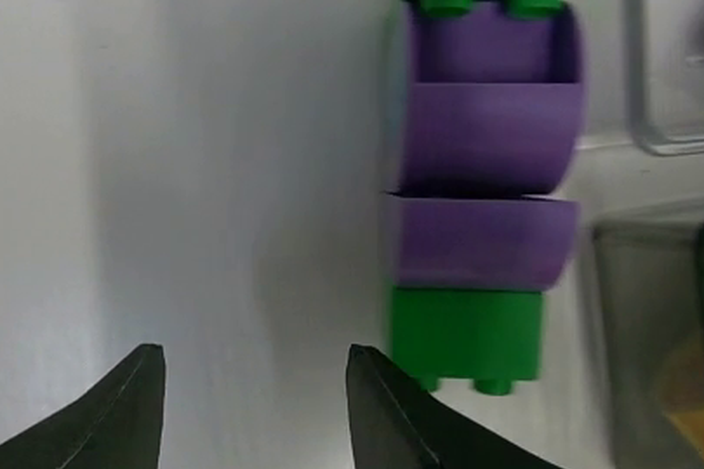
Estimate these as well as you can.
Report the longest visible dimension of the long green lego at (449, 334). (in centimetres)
3.1
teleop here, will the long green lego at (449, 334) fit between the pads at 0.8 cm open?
No
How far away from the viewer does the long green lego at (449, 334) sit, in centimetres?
14.0
